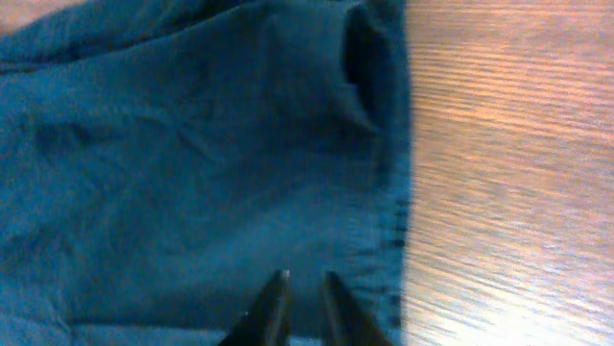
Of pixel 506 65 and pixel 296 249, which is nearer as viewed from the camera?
pixel 506 65

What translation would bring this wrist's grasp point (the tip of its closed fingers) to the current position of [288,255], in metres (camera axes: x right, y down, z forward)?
(-0.008, 0.011, 0.075)

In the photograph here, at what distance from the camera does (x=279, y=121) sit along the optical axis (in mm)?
172

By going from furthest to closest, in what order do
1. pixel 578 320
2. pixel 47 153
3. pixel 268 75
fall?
1. pixel 47 153
2. pixel 268 75
3. pixel 578 320

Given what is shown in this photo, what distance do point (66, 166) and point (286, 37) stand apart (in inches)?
7.85

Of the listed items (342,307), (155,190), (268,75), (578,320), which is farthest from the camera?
(155,190)

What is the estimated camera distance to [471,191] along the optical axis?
142 mm

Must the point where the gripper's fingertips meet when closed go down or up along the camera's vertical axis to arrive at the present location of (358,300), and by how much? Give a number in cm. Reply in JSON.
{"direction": "down", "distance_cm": 3.1}

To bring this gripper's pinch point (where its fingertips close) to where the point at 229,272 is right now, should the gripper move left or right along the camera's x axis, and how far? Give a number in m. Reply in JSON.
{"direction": "left", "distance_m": 0.044}

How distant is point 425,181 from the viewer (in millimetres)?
149

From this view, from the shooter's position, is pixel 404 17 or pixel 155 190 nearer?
pixel 404 17

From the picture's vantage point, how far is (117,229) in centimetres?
21.5

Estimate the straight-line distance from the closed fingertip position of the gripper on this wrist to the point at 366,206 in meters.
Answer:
0.073

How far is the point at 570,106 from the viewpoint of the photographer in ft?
0.419

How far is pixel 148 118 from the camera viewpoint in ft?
0.673

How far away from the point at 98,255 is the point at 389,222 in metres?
0.204

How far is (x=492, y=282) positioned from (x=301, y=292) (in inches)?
3.60

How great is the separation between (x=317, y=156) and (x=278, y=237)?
0.163ft

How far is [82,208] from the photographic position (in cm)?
23.0

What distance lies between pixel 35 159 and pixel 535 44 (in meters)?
0.341

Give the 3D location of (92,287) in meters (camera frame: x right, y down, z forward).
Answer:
(-0.152, 0.083, 0.221)

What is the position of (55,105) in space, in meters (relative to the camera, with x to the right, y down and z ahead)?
(-0.193, -0.051, 0.238)

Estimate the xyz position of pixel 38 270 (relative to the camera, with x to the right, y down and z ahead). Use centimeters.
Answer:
(-20.8, 7.7, 24.2)

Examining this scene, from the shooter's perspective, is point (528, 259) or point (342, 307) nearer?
point (342, 307)

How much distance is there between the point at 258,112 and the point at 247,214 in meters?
0.058

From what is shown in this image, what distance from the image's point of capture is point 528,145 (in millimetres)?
134

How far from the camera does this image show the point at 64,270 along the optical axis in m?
0.232
